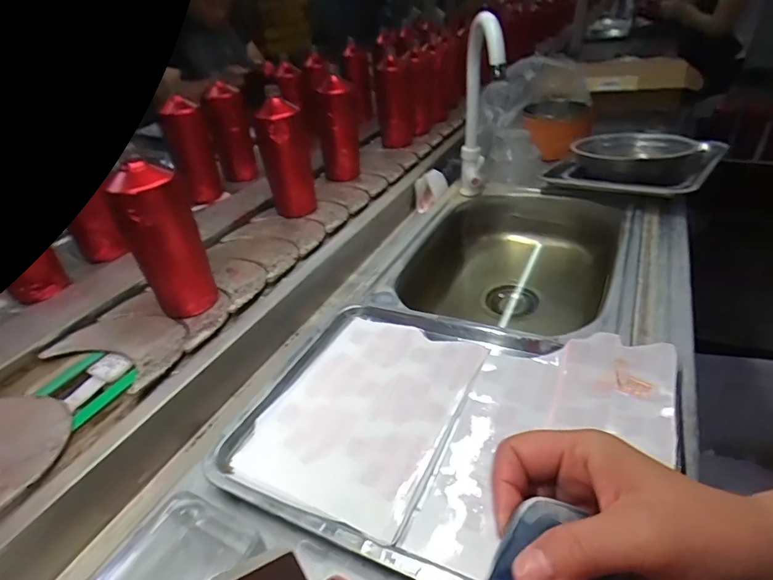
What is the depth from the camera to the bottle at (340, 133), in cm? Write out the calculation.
Opposite edges: (333, 73), (343, 182)
Real size across the view ≈ 21.8 cm
Size in pixels = sqrt((343 - 333)^2 + (182 - 73)^2) = 109 px
Focal length ≈ 460 px
Distance from the camera = focal length * real size / size in pixels = 460 * 21.8 / 109 = 92.0 cm
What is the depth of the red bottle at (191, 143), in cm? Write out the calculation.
Opposite edges: (172, 95), (210, 203)
Real size across the view ≈ 22.0 cm
Size in pixels = sqrt((210 - 172)^2 + (203 - 95)^2) = 114 px
Distance from the camera = focal length * real size / size in pixels = 460 * 22.0 / 114 = 88.8 cm
